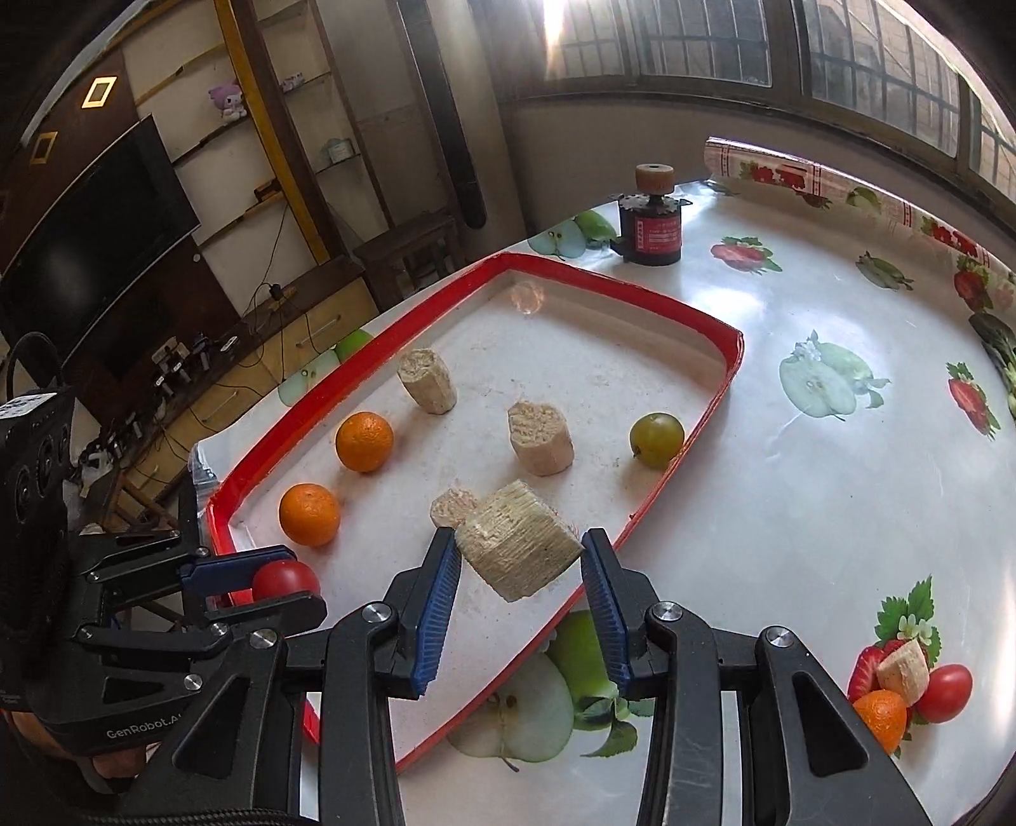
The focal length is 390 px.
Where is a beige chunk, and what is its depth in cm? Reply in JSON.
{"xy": [518, 550], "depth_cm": 10.6}
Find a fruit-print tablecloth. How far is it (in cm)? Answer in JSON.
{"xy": [826, 477], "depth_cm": 16.4}
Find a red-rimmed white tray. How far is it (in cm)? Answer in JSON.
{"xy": [709, 324], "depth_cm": 21.4}
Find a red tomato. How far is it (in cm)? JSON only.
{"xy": [284, 579], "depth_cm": 14.3}
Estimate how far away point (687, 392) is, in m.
0.215
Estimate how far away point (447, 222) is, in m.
1.369
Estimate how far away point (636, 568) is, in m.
0.164
